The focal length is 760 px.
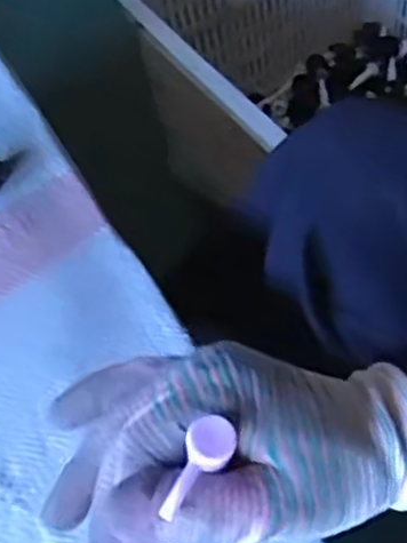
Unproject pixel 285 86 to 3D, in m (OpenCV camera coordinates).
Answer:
(0.119, -0.270, 1.089)

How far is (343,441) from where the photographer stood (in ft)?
0.945

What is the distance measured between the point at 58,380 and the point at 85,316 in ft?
0.146

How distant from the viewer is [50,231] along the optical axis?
52.5 centimetres

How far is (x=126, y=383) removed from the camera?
34.4cm

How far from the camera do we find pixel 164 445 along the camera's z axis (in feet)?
0.920

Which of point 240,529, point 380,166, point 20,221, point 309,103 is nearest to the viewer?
point 240,529

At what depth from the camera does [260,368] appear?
0.965 feet

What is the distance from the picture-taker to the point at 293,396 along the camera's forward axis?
290mm

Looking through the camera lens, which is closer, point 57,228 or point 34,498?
point 34,498

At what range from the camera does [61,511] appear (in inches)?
12.74

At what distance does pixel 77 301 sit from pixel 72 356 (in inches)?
1.53

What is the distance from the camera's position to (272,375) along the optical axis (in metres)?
0.293

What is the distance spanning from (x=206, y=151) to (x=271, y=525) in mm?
631

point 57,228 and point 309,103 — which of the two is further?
point 309,103

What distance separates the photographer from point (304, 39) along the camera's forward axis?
3.607ft

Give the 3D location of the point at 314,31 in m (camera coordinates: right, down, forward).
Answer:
(0.167, -0.360, 1.109)

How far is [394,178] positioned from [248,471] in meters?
0.210

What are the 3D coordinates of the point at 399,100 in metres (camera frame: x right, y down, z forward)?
(0.280, -0.244, 1.055)

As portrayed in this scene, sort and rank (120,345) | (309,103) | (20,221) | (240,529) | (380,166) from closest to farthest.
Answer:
1. (240,529)
2. (380,166)
3. (120,345)
4. (20,221)
5. (309,103)

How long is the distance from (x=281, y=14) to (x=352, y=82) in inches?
5.72

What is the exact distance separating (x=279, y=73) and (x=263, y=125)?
1.440ft
